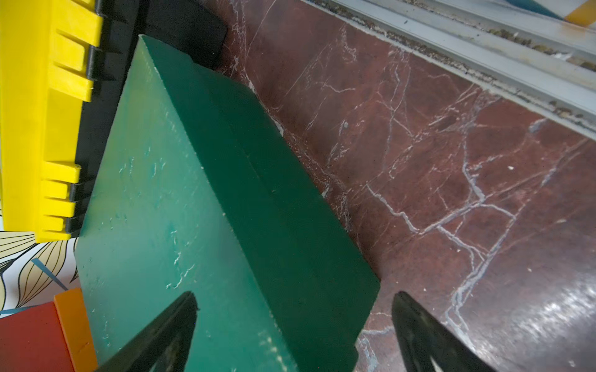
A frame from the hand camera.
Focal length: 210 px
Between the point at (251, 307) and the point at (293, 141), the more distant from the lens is the point at (293, 141).
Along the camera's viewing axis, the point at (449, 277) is 6.1 inches out.
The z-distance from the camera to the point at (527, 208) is 5.1 inches.
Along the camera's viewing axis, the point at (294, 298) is 4.2 inches out.
